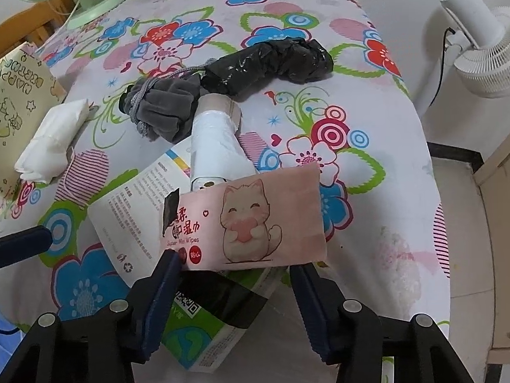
How broad is the pink wipes pack?
A: 19 mm
B: 39 mm
C: 79 mm
B
Need depth of the pink wipes pack from the camera.
A: 202 mm
B: 100 mm
B
how far between the white cloth located at column 43, row 160 and the pink wipes pack located at column 263, row 219
A: 195 mm
B: 365 mm
C: 1274 mm
D: 682 mm
A
